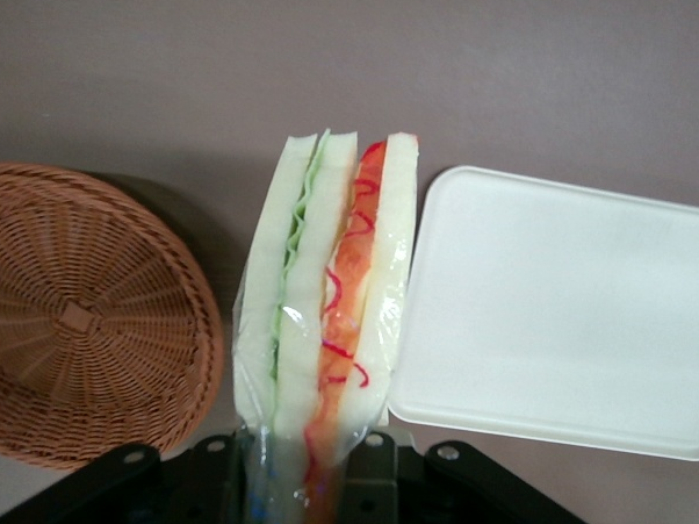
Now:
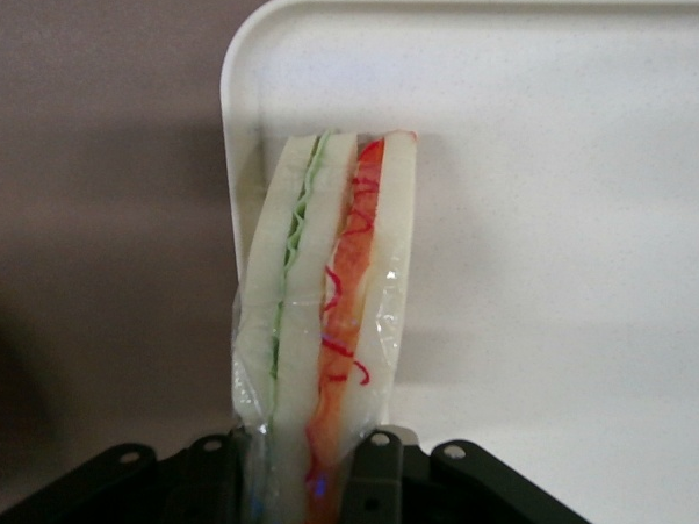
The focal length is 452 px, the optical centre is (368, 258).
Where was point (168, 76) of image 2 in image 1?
hidden
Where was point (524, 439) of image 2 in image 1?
[519, 366]
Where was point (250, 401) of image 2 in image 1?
moved
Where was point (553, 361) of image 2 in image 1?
[538, 327]
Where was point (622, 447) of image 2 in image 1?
[562, 373]
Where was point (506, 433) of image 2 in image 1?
[512, 362]
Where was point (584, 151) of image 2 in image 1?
[563, 237]
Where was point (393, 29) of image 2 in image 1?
[498, 180]
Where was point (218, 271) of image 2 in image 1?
hidden
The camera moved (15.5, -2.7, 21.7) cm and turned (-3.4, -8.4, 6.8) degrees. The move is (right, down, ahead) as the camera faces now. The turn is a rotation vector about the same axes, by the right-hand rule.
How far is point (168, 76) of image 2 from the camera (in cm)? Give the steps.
Same point in image 1: hidden, so can't triangulate
Estimated depth ~ 17.5 cm
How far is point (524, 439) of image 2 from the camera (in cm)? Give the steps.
Same point in image 1: (519, 366)
Lens distortion: small
Corrected for the turn = (519, 366) rotated by (3.4, 8.4, -6.8) degrees = (606, 320)
Shift in y = 320 - 439 = -119 px
Pixels from centre = 320 - 258 = 62 px
Depth = (focal length * move down - pixels from centre * move ahead) / shift = (452 * (-2.7) - 62 * 21.7) / (-119) = (-1220.4 - 1345.4) / (-119) = -2565.8 / (-119) = 21.6 cm
